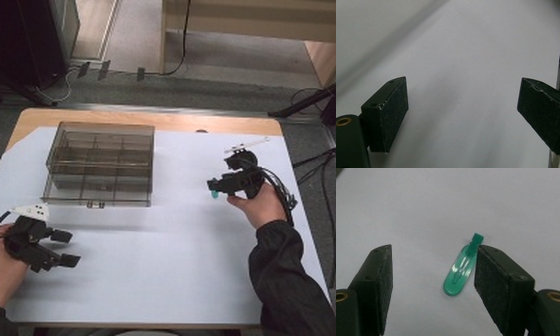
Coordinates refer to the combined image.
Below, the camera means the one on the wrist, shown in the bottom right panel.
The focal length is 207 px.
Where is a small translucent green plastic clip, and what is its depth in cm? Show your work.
Location: (459, 274)
Edges: (448, 294), (480, 234)
Size in the image = √((480 − 448)² + (294 − 234)²) = 68 px
Real size ≈ 5.7 cm
Depth = focal length × real size ÷ size in the image = 207 × 5.7 ÷ 68 = 17.4 cm
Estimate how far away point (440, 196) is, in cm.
19.2
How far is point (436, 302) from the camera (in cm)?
16.5
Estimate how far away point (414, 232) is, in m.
0.18
